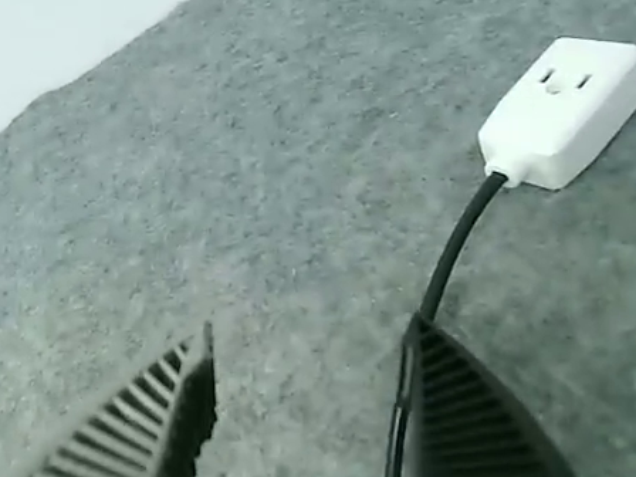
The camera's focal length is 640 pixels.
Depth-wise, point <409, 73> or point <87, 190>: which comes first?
point <409, 73>
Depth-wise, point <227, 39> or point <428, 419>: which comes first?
point <428, 419>
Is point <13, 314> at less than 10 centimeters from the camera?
no
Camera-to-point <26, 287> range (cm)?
29.1 centimeters
